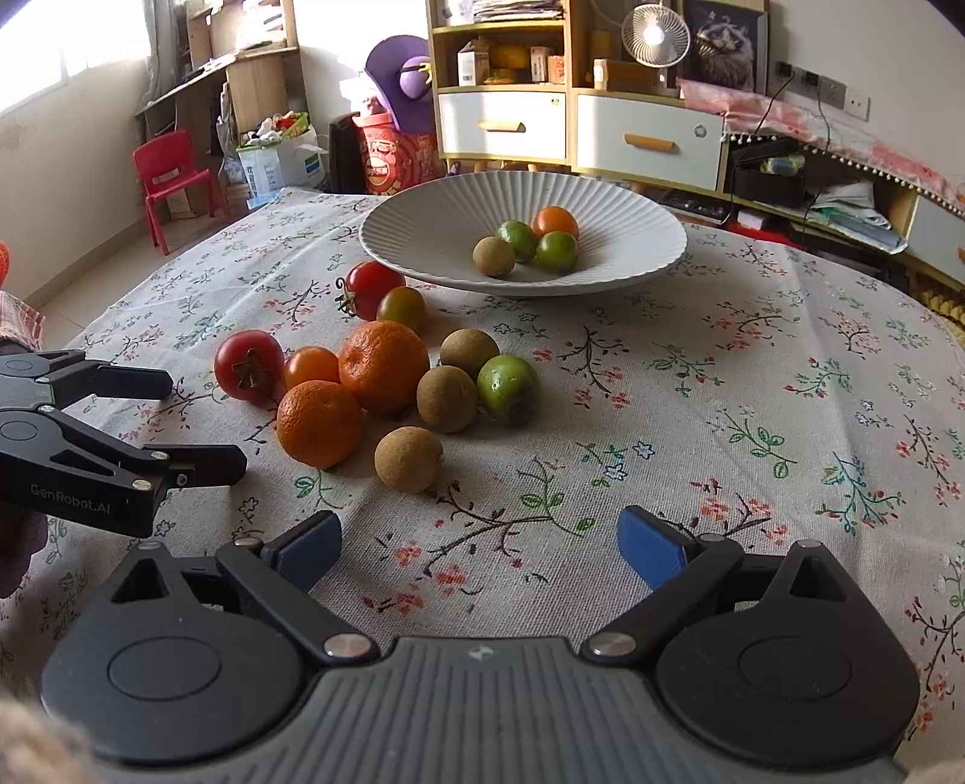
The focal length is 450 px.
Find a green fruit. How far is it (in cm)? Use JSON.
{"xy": [507, 385], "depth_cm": 17.2}
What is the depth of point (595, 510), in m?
0.153
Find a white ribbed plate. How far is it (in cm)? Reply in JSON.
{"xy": [423, 232], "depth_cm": 28.9}
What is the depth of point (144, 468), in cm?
12.7
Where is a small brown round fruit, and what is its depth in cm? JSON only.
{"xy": [410, 453], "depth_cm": 15.4}
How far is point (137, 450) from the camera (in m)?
0.129
